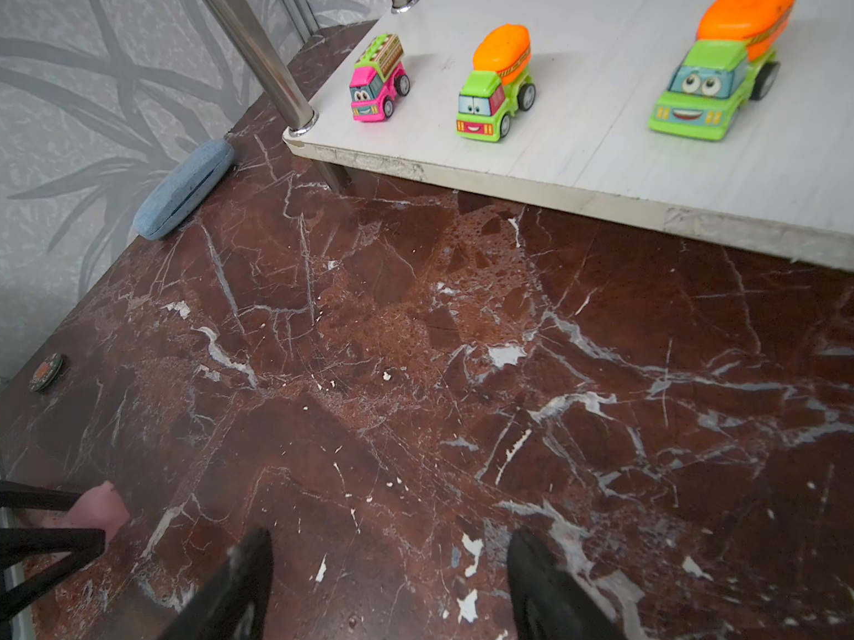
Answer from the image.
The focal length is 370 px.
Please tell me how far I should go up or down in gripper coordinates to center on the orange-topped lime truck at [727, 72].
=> 10.7 cm up
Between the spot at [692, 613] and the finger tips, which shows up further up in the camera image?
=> the finger tips
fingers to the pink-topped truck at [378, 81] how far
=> around 27.5 cm
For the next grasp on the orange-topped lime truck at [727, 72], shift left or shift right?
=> right
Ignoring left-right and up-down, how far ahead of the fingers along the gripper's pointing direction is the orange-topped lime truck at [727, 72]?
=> around 10.6 cm
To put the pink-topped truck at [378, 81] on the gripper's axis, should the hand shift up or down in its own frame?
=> up
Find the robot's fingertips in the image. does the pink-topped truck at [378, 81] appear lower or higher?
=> higher
